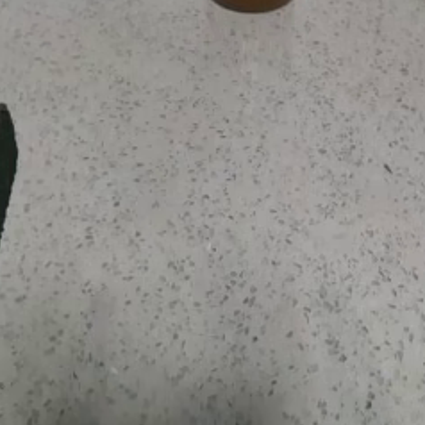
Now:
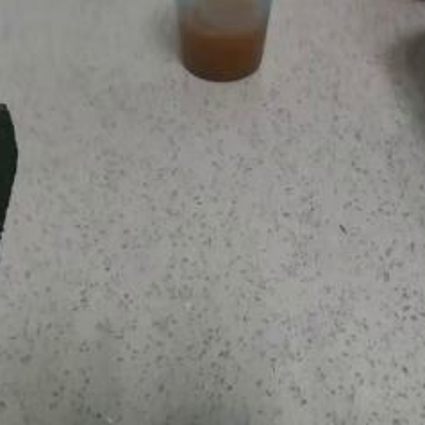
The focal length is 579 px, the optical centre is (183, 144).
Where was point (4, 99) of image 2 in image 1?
[9, 25]
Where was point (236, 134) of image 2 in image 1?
[266, 66]
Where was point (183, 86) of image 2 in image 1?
[207, 16]
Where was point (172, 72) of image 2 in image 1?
[195, 2]
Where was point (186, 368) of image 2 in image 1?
[205, 315]
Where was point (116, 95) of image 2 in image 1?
[133, 24]
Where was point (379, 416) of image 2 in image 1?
out of view
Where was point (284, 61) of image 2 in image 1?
out of view
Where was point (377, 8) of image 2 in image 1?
out of view
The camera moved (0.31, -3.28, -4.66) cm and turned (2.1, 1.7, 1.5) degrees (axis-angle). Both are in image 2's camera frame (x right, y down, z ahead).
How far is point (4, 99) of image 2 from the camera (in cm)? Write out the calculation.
Match in image 1: (9, 25)
Lens distortion: small
With the camera's turn undone = (9, 25) rotated by (-2.1, -1.7, -1.5) degrees = (-11, 51)
Disparity in y = 51 - 99 = -48 px
Pixels from centre = 51 - 144 = -93 px
Depth = (focal length · move down - pixels from centre · move ahead) / disparity = (579 · (-3.28) - (-93) · (-4.66)) / (-48) = (-1899.12 - 433.38) / (-48) = -2332.5 / (-48) = 48.6 cm
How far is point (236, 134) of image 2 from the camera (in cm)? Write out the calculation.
Match in image 1: (266, 66)
Lens distortion: small
With the camera's turn undone = (266, 66) rotated by (-2.1, -1.7, -1.5) degrees = (246, 86)
Disparity in y = 86 - 134 = -48 px
Pixels from centre = 86 - 144 = -58 px
Depth = (focal length · move down - pixels from centre · move ahead) / disparity = (579 · (-3.28) - (-58) · (-4.66)) / (-48) = (-1899.12 - 270.28) / (-48) = -2169.4 / (-48) = 45.2 cm
